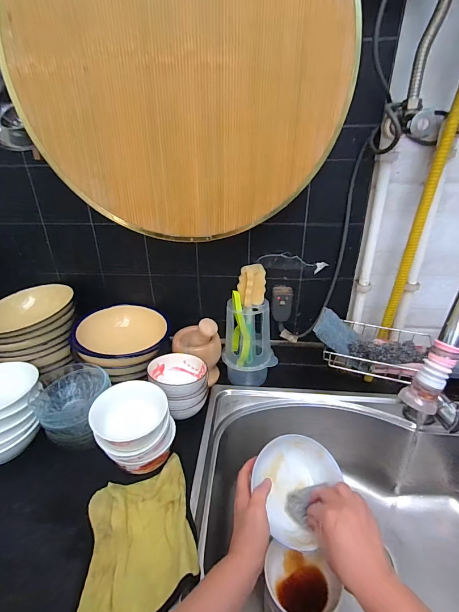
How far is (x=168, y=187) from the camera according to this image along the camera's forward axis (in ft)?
1.629

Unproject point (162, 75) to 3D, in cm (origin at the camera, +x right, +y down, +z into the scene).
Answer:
(-8.8, -30.1, 43.3)

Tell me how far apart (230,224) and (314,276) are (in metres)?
0.241

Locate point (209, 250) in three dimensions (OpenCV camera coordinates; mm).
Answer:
(-44, -116, 691)

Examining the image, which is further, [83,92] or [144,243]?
[144,243]

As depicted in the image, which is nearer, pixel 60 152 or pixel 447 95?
pixel 60 152

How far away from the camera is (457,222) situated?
2.020ft

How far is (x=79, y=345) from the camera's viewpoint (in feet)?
2.055

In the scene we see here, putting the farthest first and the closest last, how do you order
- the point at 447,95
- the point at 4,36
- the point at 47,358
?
the point at 47,358, the point at 447,95, the point at 4,36

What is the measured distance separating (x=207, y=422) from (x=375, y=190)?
52.4 centimetres

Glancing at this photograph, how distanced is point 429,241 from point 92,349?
0.669m

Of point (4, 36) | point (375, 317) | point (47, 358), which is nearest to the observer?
point (4, 36)

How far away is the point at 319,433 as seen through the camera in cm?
69.3

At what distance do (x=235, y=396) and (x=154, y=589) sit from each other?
34.7 centimetres

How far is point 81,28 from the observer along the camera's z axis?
1.309 ft

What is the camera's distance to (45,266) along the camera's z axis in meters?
0.726

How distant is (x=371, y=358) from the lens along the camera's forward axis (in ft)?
1.811

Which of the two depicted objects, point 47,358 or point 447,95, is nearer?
point 447,95

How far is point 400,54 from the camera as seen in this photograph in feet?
1.711

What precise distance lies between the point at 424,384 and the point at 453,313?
3.41 inches

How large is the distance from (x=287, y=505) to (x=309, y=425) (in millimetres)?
227

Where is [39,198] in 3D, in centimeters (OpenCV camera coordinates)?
(-39.3, -22.2, 67.2)

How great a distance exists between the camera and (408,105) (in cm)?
47.0
